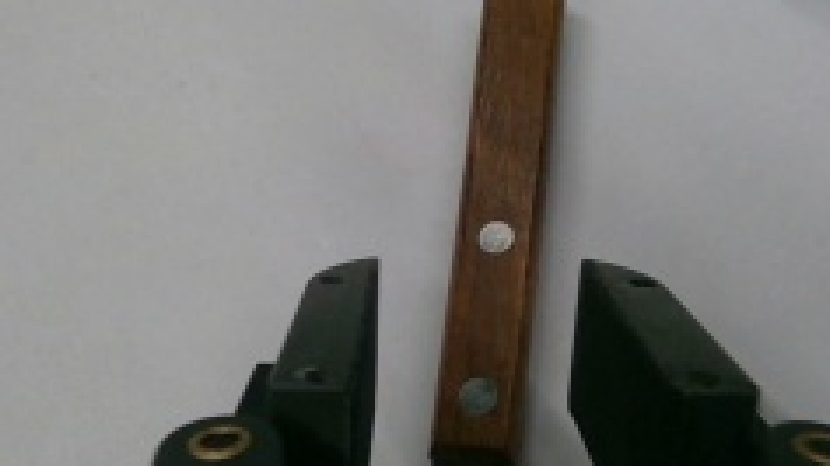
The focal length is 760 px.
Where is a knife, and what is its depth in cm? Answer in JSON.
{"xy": [499, 264], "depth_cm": 12.4}
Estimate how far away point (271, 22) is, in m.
0.174
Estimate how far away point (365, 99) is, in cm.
15.9
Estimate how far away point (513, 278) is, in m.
0.123
